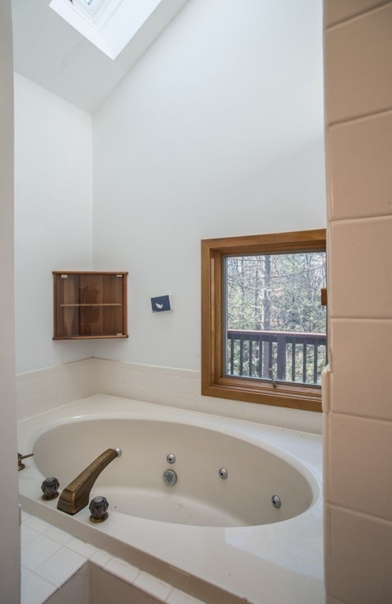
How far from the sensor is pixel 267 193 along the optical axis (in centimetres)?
182

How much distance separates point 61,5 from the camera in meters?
1.76

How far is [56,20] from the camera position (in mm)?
1774

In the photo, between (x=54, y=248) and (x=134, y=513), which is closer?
(x=134, y=513)

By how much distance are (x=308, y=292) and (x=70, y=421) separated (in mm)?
1711

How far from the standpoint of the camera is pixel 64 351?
2240 mm

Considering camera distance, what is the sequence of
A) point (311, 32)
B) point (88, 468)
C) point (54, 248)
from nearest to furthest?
point (88, 468) < point (311, 32) < point (54, 248)

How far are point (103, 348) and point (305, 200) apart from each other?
1.78 m

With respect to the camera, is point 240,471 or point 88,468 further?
point 240,471

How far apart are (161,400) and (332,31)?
2.10 meters

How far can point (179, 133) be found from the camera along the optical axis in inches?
82.0

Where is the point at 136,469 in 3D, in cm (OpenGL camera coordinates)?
(-38, -108, -197)

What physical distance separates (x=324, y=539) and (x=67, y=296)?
2.12 meters

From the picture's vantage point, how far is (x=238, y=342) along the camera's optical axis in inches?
82.3

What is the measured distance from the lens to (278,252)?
1.93 metres

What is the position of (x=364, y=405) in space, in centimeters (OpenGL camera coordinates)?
(24, -15, -44)

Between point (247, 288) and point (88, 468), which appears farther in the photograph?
point (247, 288)

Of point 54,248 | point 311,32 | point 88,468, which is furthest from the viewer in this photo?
point 54,248

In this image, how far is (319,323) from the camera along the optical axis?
6.11ft

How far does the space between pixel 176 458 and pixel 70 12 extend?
2.78m

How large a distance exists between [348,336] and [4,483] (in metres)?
0.76

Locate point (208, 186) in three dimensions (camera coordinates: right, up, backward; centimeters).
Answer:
(8, 75, -200)

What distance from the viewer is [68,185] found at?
2.24 m
